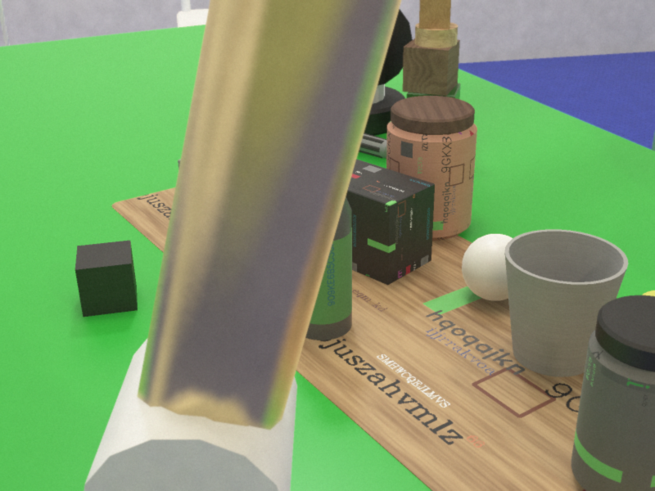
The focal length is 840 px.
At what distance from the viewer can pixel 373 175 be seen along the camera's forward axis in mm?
771

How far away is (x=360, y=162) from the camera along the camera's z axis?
31.54 inches

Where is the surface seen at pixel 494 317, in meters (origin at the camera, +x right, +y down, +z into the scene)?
(0.139, 0.059, 0.698)

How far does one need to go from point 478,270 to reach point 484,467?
200 mm

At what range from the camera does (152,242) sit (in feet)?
2.73

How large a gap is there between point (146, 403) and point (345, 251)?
0.31 metres

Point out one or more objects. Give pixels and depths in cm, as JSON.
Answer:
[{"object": "ball", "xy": [487, 267], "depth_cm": 68.9}, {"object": "cube", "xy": [106, 278], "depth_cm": 69.8}, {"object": "cup", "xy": [558, 306], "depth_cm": 58.5}, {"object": "jar", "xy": [436, 155], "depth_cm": 78.0}]

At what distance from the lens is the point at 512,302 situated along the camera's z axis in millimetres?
617

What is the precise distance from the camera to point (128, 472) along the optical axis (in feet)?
1.09

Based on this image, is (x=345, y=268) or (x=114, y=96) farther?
(x=114, y=96)

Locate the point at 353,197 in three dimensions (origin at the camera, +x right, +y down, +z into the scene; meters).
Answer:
(0.023, -0.042, 0.740)

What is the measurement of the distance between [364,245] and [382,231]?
28 mm

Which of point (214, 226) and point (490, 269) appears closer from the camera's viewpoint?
point (214, 226)

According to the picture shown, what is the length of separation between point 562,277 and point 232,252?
41.5 cm

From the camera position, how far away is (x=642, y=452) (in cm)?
47.3

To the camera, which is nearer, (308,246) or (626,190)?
(308,246)

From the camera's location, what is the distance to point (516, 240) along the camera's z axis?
63.4 centimetres

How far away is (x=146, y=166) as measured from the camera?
3.344ft
